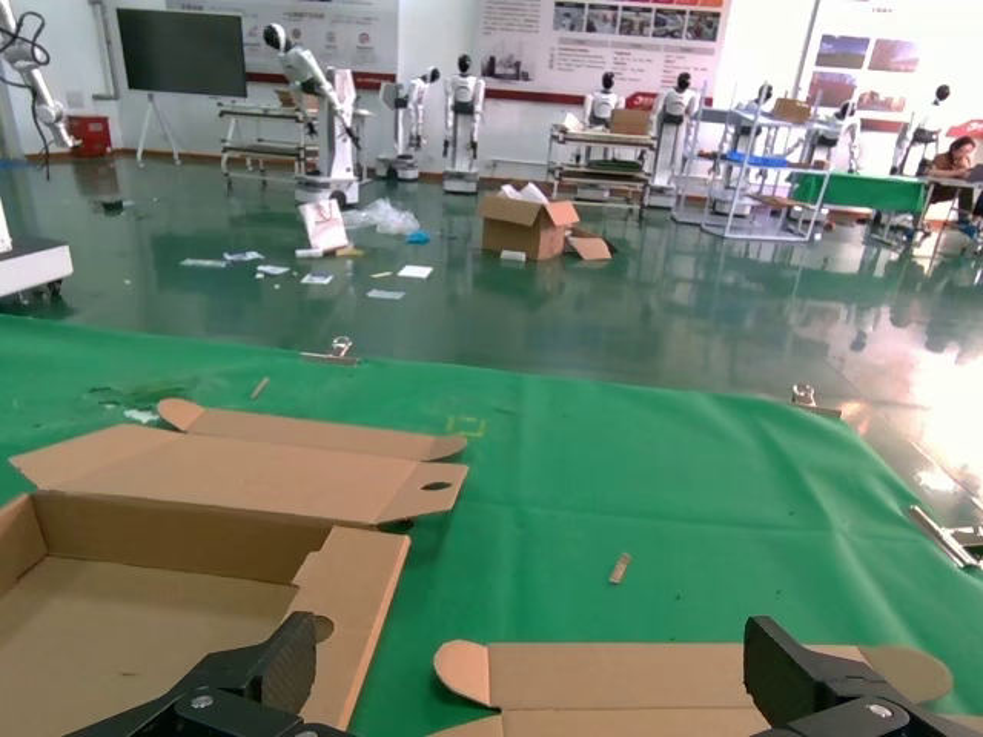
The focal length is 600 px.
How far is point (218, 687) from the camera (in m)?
0.106
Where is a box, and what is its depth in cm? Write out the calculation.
Position in the image: (524, 226)
Endpoints: (484, 225), (564, 232)
Size in pixels = sqrt((564 - 484)^2 + (232 - 225)^2) = 80 px
True size ≈ 55.1 cm
Distance from the camera = focal length * true size / size in pixels = 600 * 55.1 / 80 = 413.2 cm
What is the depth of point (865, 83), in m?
5.141
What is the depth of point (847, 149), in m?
4.873
